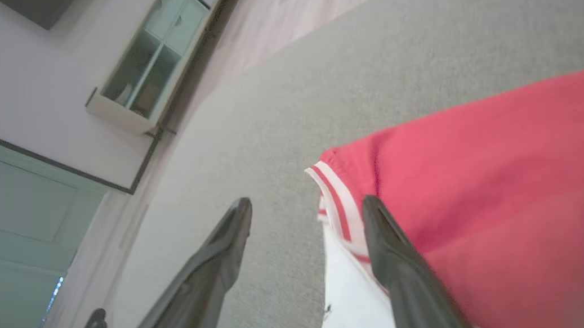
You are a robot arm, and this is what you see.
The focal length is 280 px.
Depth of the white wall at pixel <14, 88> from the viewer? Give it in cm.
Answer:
approximately 163.1 centimeters
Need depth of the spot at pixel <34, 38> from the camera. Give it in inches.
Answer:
approximately 66.4 inches
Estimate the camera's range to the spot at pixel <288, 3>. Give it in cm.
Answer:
approximately 165.5 centimeters
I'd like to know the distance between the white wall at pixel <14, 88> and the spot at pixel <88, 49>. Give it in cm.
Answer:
approximately 47.3 centimeters
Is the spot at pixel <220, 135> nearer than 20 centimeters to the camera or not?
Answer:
no
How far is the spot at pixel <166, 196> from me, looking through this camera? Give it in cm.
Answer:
approximately 48.9 centimeters
